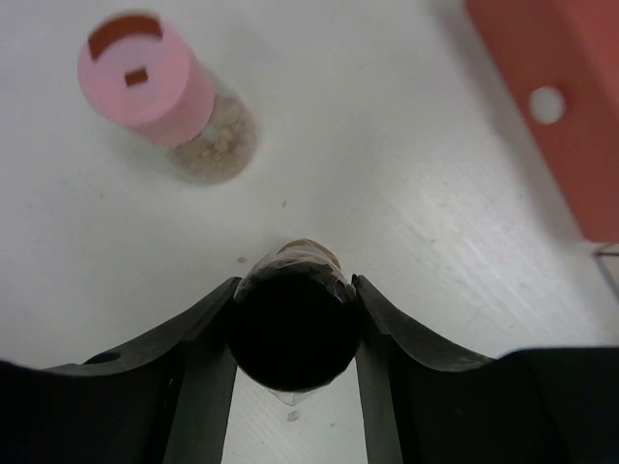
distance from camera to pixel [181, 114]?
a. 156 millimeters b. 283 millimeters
a
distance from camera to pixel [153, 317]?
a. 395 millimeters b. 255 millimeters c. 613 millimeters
b
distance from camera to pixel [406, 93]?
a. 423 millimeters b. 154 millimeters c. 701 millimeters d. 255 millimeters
d
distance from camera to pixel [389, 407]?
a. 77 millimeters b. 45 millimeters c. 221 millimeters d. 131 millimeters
a
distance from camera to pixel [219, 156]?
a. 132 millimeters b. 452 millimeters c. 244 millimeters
c
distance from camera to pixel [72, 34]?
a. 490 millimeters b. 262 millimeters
b
